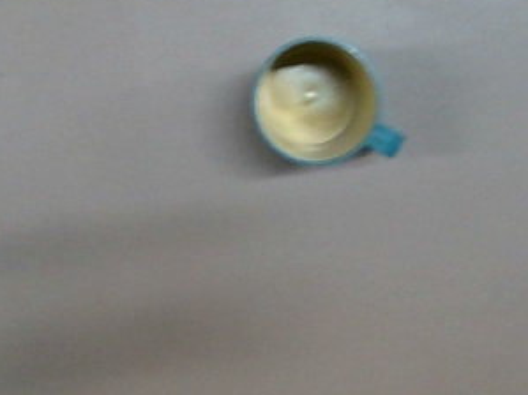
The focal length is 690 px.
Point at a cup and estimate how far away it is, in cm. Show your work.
Location: (315, 97)
Edges: (316, 38), (333, 162)
Size in pixels = sqrt((333 - 316)^2 + (162 - 38)^2) = 125 px
True size: about 9.3 cm
Distance = focal length * true size / size in pixels = 690 * 9.3 / 125 = 51.3 cm
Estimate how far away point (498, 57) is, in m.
0.522
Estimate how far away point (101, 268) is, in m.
0.563
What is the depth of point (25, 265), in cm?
56.5
